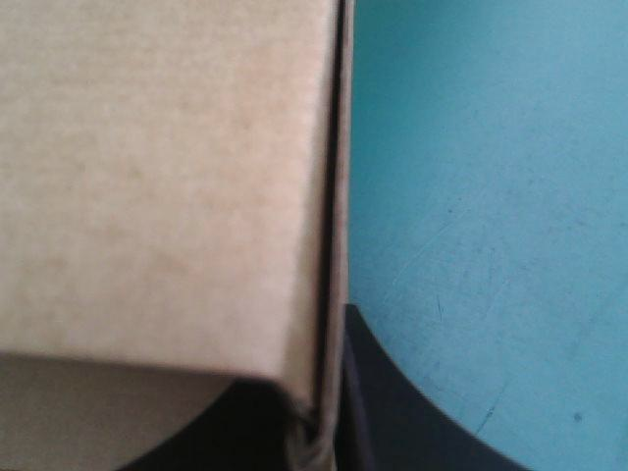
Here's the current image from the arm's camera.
camera-to-spot at (532, 337) distance (centimetres) = 23.9
est. distance the spot at (450, 24) to the spot at (493, 148) (centimetres) = 10.5
point-to-point distance the spot at (532, 337)–the spot at (545, 106) (centimetres) = 14.1
spatial distance the spot at (446, 362) to the spot at (422, 106) (centimetres) = 15.9
